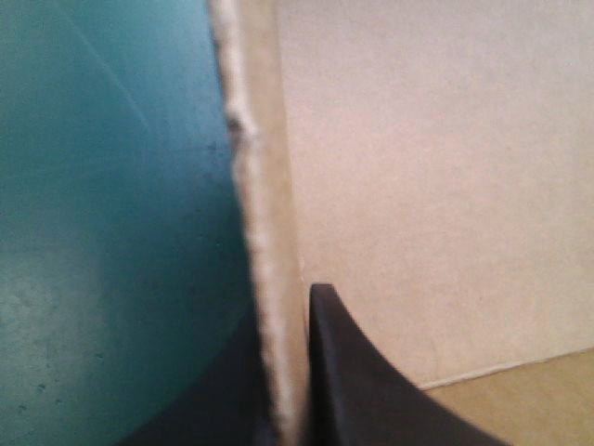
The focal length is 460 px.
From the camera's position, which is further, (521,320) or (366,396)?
(521,320)

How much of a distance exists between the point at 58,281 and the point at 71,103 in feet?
0.289

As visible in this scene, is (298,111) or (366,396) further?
(298,111)

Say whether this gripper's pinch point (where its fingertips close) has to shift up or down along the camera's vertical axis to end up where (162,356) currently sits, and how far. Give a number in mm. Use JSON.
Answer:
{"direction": "down", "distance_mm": 47}

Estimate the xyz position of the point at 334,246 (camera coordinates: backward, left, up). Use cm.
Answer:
(-24.3, -2.2, -2.5)

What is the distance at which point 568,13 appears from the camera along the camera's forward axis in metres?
0.250

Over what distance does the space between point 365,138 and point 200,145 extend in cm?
8.7

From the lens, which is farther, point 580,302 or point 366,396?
point 580,302

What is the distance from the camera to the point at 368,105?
0.247m

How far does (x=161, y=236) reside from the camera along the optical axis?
23.3 centimetres

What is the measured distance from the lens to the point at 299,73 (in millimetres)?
242

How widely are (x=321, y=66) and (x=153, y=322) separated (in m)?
0.158

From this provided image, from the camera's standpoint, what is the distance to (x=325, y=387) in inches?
3.12

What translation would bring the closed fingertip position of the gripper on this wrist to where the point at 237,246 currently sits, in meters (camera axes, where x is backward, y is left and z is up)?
(-0.117, 0.031, 0.007)

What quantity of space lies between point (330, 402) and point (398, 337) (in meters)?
0.187

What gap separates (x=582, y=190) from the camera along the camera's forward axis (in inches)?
10.09

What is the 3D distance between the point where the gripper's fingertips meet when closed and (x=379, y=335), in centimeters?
13.7

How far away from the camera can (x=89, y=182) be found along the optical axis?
23.1cm

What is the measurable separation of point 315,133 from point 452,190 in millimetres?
81

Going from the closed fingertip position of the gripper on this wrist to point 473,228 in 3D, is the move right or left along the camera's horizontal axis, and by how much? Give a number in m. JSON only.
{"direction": "right", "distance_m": 0.097}

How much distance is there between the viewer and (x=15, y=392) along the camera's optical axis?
0.226 m

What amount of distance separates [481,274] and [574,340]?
0.065 m

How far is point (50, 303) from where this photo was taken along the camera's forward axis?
228mm

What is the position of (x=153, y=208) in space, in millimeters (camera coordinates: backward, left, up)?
(-233, 71, -4)

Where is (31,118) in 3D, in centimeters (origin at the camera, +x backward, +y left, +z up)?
(-22.9, 12.9, 4.0)
